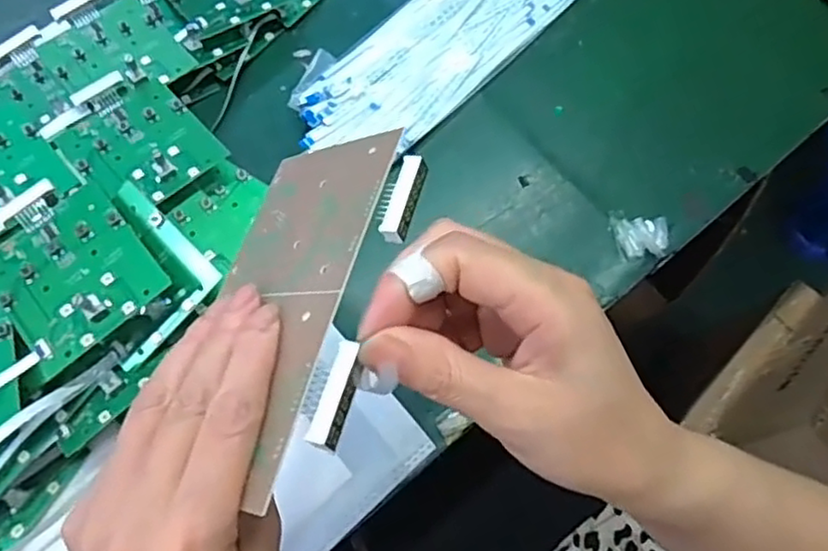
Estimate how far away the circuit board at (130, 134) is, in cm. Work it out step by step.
Endpoints: (97, 97), (180, 191)
Real size: about 7.7 cm
Apparent size = sqrt((180 - 97)^2 + (191 - 97)^2) = 125 px
Focal length: about 680 px
Depth = focal length * real size / apparent size = 680 * 7.7 / 125 = 41.9 cm
